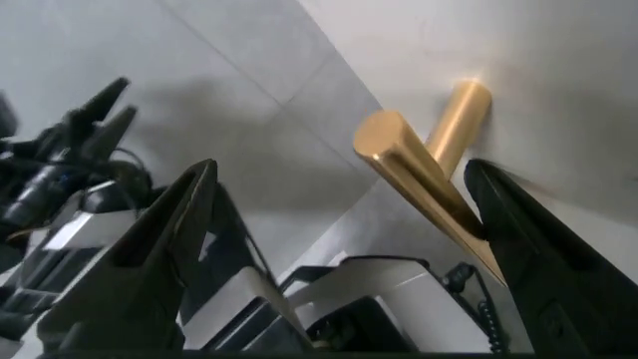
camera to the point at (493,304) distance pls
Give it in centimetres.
63.3
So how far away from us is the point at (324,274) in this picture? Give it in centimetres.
80.7
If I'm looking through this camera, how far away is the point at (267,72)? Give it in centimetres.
67.2
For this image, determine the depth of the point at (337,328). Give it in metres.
0.717
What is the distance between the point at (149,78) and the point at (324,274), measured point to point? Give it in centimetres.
57.2
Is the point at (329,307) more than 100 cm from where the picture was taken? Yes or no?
no
